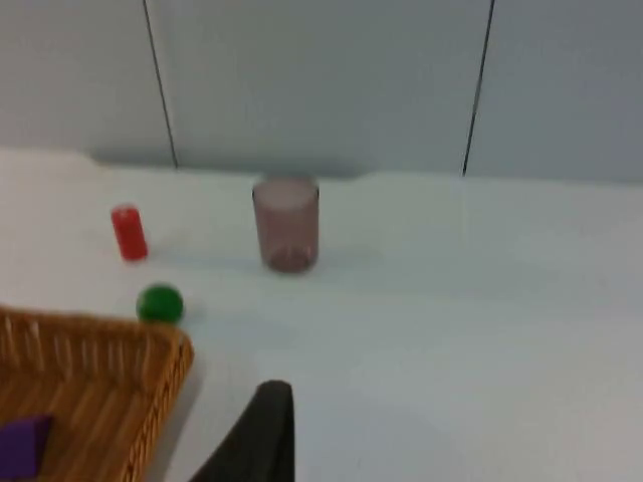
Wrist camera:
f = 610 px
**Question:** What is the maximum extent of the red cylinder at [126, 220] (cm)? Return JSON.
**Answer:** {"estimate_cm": 6.6}

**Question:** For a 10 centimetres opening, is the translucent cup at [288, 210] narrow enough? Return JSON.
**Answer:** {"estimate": true}

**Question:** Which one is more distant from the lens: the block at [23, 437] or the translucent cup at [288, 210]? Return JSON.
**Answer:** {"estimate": "translucent cup"}

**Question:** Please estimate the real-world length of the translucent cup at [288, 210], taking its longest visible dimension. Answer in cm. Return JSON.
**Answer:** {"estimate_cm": 10.1}

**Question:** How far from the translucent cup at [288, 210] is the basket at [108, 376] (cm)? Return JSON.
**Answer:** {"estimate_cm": 22.5}

